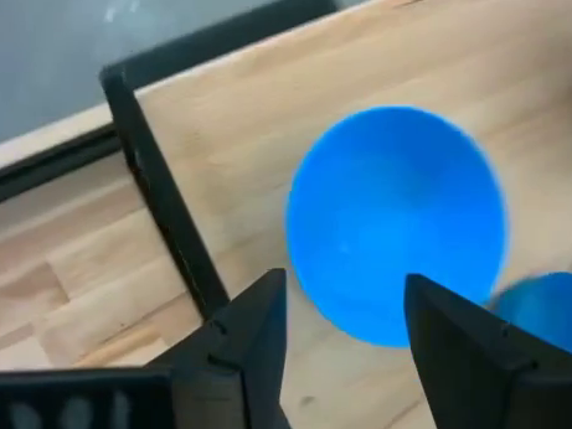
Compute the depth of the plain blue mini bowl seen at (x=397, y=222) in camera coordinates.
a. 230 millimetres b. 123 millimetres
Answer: a
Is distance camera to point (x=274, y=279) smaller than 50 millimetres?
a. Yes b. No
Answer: b
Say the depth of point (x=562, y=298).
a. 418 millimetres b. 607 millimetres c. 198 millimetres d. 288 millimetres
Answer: a
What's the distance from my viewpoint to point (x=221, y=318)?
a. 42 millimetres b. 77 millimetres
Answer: b
